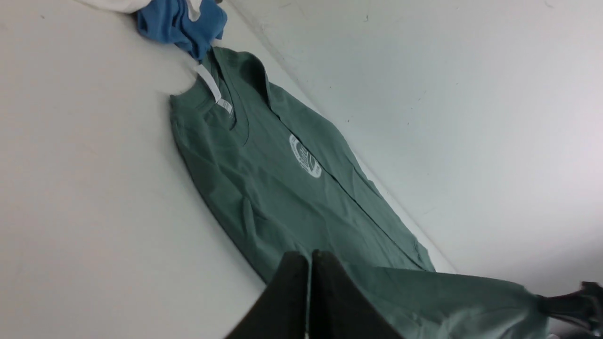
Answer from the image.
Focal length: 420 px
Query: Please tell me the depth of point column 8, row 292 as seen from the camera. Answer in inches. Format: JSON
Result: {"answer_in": 8.6}
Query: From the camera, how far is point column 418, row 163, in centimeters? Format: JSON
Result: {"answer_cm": 98.5}
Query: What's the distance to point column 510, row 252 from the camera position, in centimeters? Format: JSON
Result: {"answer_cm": 116.5}
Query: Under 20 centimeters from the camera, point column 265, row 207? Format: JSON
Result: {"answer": false}
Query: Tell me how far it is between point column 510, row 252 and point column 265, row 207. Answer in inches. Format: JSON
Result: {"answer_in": 36.9}
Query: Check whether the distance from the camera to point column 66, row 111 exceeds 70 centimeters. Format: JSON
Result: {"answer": false}
